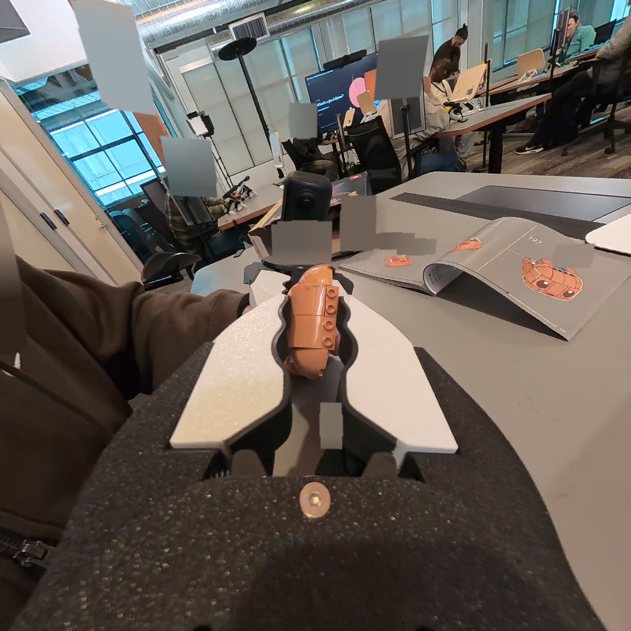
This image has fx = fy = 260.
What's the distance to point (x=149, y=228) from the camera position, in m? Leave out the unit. 4.056
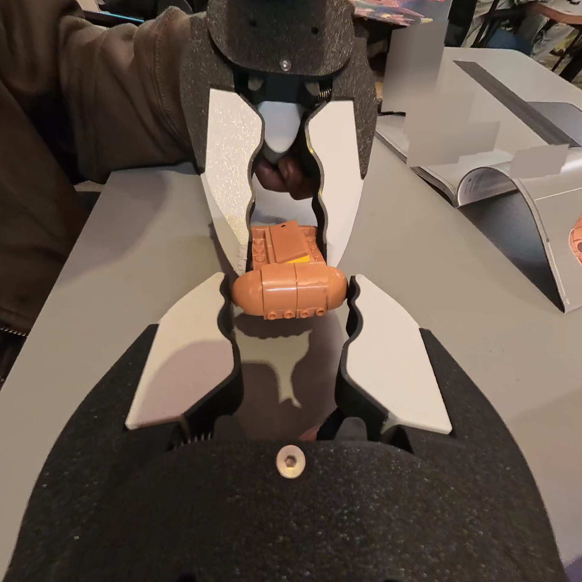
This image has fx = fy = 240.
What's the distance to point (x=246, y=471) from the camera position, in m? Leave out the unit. 0.048
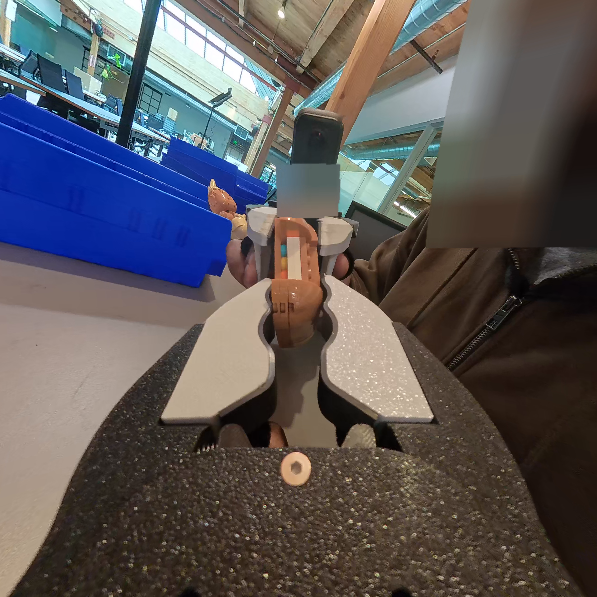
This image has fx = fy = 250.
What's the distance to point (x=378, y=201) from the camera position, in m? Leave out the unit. 3.682
